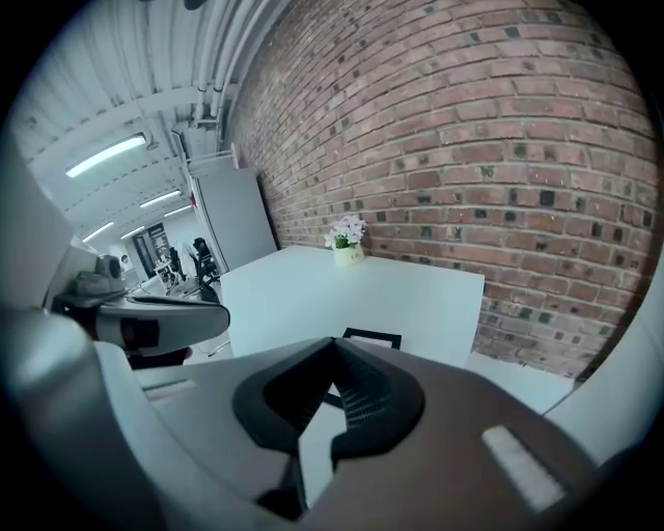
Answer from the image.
Q: Give me the depth of the surface at (214,248). Use inches. Tell me briefly.
A: 43 in from the camera.
Q: Give me the depth of the surface at (450,244). Use inches. Tell me briefly.
A: 17 in from the camera.
Q: Give me the depth of the surface at (305,177). Use inches. Tell me briefly.
A: 33 in from the camera.
Q: Give me the depth of the surface at (214,352). Use inches. Tell me briefly.
A: 45 in from the camera.
Q: Give me the depth of the surface at (477,234). Use inches. Tell me briefly.
A: 14 in from the camera.
Q: Give me the depth of the surface at (323,123). Use inches. Tell me briefly.
A: 23 in from the camera.
Q: For this image, determine the depth of the surface at (213,216). Use inches. Answer in a sentence.
A: The depth is 41 in.
